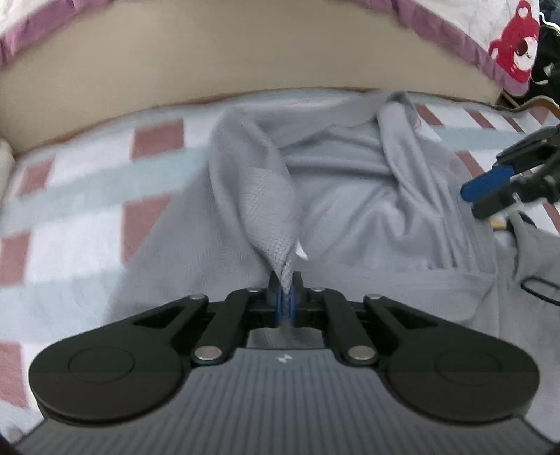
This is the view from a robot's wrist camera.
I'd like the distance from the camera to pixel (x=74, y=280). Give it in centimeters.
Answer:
Estimated at 18.7 centimeters.
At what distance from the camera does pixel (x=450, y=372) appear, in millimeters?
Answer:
Pixel (x=450, y=372) sits about 50 millimeters away.
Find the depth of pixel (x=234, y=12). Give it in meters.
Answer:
Its depth is about 0.225 meters.
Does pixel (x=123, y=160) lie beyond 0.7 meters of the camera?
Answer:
no
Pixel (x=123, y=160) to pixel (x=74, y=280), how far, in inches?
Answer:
That's roughly 6.6 inches.
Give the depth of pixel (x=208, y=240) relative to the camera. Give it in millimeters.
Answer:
201 millimeters or so.
